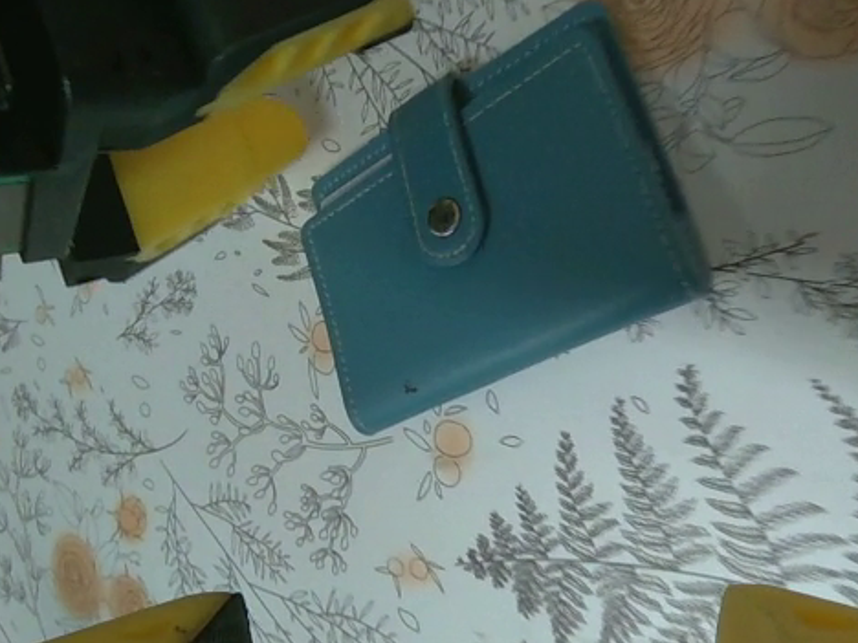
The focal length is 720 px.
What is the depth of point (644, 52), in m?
0.175
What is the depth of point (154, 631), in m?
0.079
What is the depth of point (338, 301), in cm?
20.9
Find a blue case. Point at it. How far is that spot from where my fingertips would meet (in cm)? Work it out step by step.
Where the fingertips would meet: at (482, 621), depth ≈ 9.3 cm
Blue case: at (510, 226), depth ≈ 17.9 cm
Forward = object depth − fingertip depth = 17.9 − 9.3 = 8.6 cm
Right of the fingertips ≈ 0.8 cm
Down from the fingertips ≈ -6.6 cm
Total distance = √(forward² + right² + down²) = √(8.6² + 0.8² + (-6.6)²) = 10.9 cm
